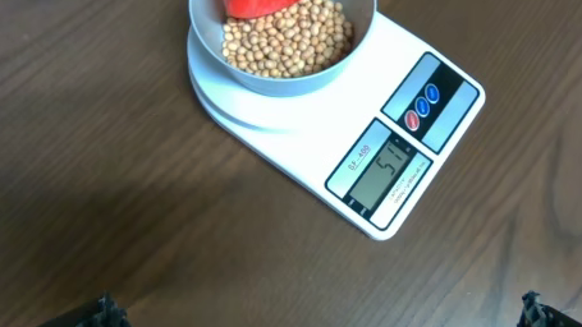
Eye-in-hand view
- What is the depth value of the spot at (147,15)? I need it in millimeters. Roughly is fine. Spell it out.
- three hundred seventy-three millimetres
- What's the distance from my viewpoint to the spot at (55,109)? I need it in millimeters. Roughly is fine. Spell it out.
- three hundred forty-six millimetres
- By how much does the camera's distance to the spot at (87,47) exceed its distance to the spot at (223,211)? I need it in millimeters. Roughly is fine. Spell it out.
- fifty millimetres
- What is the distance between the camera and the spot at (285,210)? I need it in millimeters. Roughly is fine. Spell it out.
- three hundred thirteen millimetres
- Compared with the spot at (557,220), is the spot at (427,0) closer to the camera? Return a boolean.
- false
